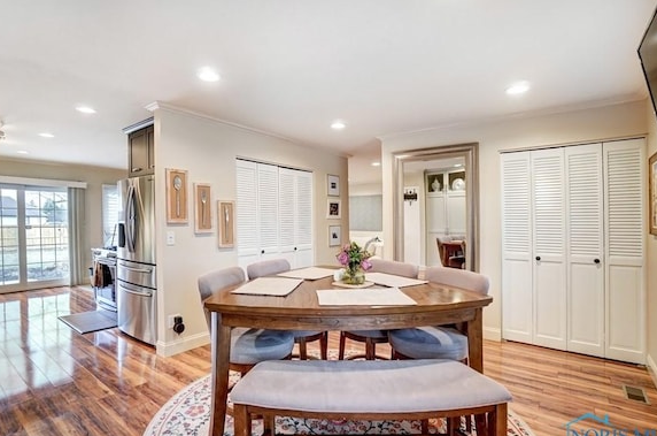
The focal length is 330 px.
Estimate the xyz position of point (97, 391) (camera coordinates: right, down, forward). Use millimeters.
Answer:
(-1695, 1270, 2367)

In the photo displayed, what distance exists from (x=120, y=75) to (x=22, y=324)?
347cm

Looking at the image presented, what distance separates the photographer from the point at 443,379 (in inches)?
53.9

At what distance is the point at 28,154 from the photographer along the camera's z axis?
523 cm

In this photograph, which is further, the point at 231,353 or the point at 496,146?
the point at 496,146

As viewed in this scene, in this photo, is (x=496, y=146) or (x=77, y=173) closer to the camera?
(x=496, y=146)

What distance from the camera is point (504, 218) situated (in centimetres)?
347

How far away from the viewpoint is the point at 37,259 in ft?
19.2

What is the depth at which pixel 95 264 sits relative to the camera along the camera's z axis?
4519 millimetres

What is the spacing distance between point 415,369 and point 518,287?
2.51 meters

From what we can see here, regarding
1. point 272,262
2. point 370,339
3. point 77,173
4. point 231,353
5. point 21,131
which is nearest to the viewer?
point 231,353

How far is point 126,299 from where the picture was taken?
11.4 ft

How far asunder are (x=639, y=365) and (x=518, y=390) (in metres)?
1.33

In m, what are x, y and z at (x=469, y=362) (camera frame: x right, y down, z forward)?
(0.72, 0.74, 1.70)

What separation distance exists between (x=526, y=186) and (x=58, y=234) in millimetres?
7607

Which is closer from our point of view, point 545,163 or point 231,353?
point 231,353

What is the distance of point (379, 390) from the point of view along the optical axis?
4.24 feet

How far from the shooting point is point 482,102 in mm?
3013

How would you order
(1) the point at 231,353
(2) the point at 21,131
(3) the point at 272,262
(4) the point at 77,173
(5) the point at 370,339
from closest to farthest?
1. (1) the point at 231,353
2. (5) the point at 370,339
3. (3) the point at 272,262
4. (2) the point at 21,131
5. (4) the point at 77,173

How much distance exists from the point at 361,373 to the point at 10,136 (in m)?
5.17

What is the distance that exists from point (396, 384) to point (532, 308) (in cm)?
269

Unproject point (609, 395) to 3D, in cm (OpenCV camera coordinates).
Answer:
(200, 126, 240)

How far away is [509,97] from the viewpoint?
2.87 metres
